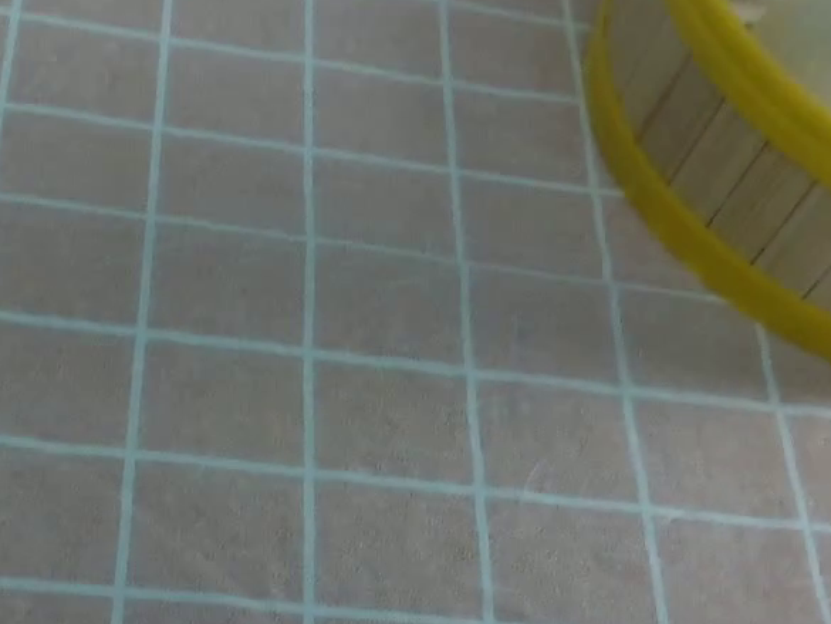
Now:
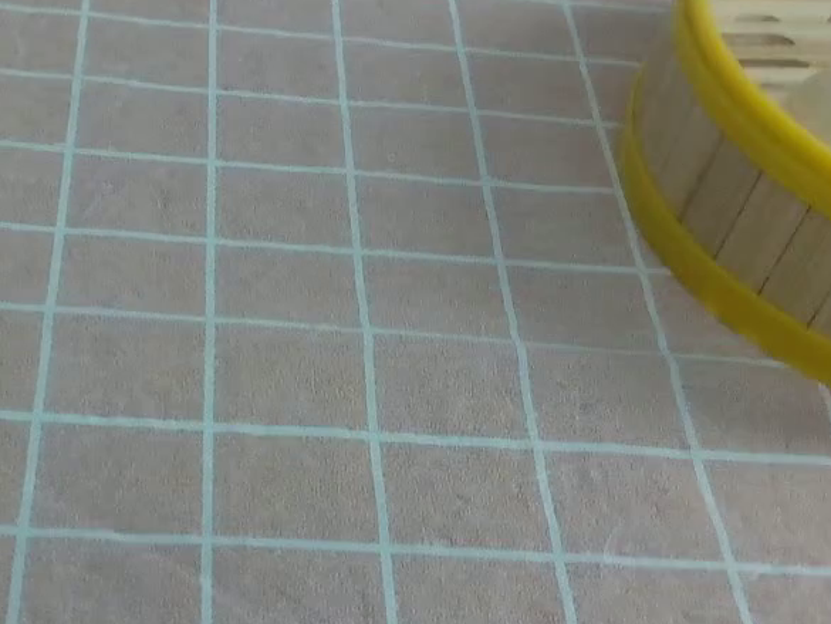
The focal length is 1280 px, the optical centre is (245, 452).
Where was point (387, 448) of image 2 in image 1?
[320, 367]
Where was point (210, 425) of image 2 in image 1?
[143, 331]
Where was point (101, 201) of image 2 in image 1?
[45, 73]
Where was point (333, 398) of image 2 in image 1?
[270, 310]
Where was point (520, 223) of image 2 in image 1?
[479, 130]
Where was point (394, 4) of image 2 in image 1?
out of view
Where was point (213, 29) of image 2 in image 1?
out of view
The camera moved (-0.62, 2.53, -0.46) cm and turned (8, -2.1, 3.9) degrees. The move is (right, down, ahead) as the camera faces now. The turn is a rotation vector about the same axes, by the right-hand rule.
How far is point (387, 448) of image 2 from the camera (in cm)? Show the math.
Match in image 1: (320, 367)
Lens distortion: small
Without the rotation = (320, 367) rotated by (-8, 2.1, -3.9) degrees = (367, 539)
Parallax in y = 539 − 448 = 91 px
Pixels from centre = 539 − 452 = 87 px
Depth = (focal length × move down − pixels from centre × move ahead) / parallax = (1280 × 2.53 − 87 × (-0.46)) / 91 = (3238.4 − (-40.02)) / 91 = 3278.42 / 91 = 36.0 cm
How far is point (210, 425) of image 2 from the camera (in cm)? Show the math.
Match in image 1: (143, 331)
Lens distortion: small
Without the rotation = (143, 331) rotated by (-8, 2.1, -3.9) degrees = (189, 516)
Parallax in y = 516 − 425 = 91 px
Pixels from centre = 516 − 452 = 64 px
Depth = (focal length × move down − pixels from centre × move ahead) / parallax = (1280 × 2.53 − 64 × (-0.46)) / 91 = (3238.4 − (-29.44)) / 91 = 3267.84 / 91 = 35.9 cm
